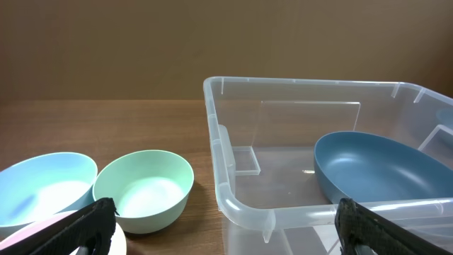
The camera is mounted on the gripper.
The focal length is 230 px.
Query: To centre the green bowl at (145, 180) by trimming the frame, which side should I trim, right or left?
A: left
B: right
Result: B
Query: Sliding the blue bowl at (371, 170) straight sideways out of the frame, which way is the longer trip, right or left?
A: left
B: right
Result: A
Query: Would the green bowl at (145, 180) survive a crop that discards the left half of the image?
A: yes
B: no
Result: B
